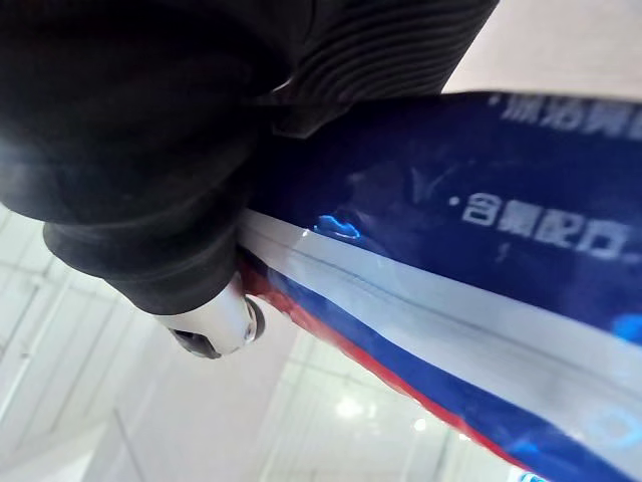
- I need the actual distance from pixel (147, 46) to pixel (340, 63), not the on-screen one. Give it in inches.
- Around 3.3 inches.
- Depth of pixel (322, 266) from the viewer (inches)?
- Somewhere near 3.1 inches.
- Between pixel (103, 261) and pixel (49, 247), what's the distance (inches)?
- Around 0.7 inches.
